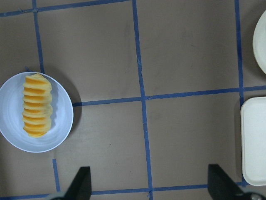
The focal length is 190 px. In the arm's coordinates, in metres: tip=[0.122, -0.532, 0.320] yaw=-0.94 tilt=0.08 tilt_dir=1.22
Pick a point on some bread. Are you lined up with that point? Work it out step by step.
Bread: pixel (36, 105)
Going straight down, the gripper lands at: (145, 118)
Offset right in the image ≈ -0.253 m
Offset up in the image ≈ 0.041 m
Image right, in the arm's axes = (cos(yaw), sin(yaw)) = (cos(-0.94), sin(-0.94)) = (0.590, -0.808)
Image up, in the arm's axes = (-sin(yaw), cos(yaw)) = (0.808, 0.590)
Move = offset right × image right + offset up × image up = -0.253 × (0.590, -0.808) + 0.041 × (0.808, 0.590) = (-0.116, 0.229) m
Target = tip + move = (0.122, -0.532) + (-0.116, 0.229) = (0.006, -0.303) m
Length of the move = √((-0.116)² + 0.229²) = 0.257 m
Lined up (within 0.02 m)? 0.257 ≥ 0.02, so no
